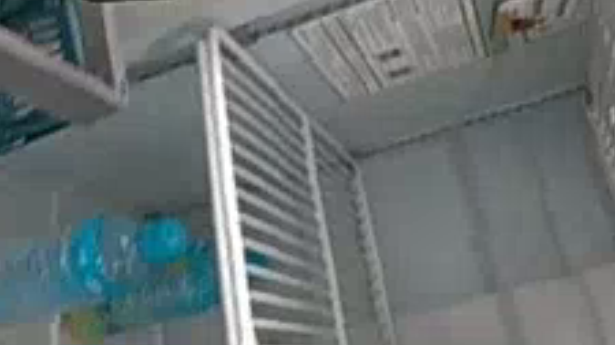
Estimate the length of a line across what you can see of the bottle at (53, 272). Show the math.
Actual span ~ 4.9 cm
Endpoints: (45, 242), (64, 308)
Apparent span = sqrt((64 - 45)**2 + (308 - 242)**2) = 69 px
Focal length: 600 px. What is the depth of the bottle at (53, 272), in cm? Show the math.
Depth = focal length * actual span / apparent span = 600 * 4.9 / 69 = 42.6 cm
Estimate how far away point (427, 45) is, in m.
0.52
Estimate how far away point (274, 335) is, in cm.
45.2
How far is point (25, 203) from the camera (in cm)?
57.6
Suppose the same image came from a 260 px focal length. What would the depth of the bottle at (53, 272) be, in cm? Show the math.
Depth = focal length * actual span / apparent span = 260 * 4.9 / 69 = 18.5 cm
